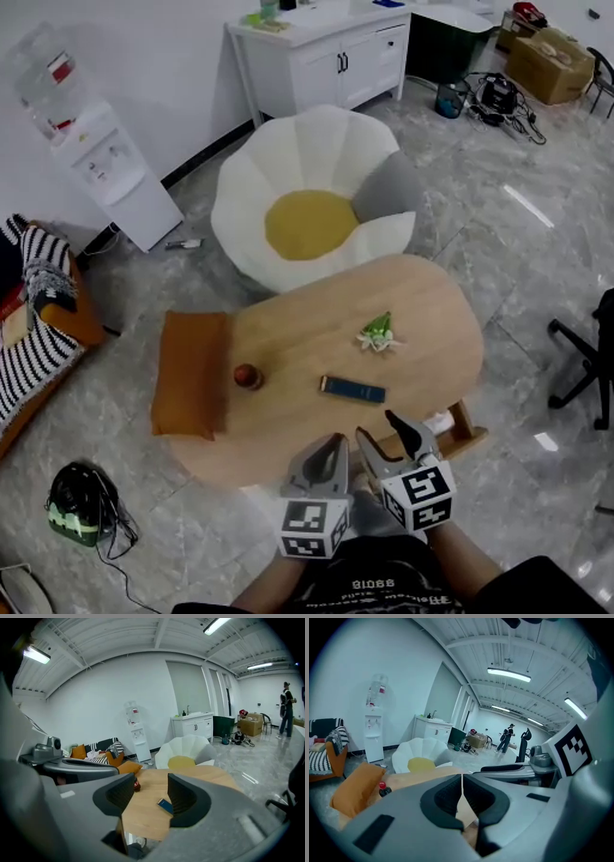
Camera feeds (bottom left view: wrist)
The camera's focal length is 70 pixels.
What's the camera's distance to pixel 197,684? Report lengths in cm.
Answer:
approximately 171.3 cm
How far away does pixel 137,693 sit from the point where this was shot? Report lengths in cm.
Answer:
approximately 147.9 cm
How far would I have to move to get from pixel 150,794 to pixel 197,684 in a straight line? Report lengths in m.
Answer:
approximately 2.848 m
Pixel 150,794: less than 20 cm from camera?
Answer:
no
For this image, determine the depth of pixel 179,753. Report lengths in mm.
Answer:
approximately 1140 mm
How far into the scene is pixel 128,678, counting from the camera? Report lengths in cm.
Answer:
approximately 135.9 cm
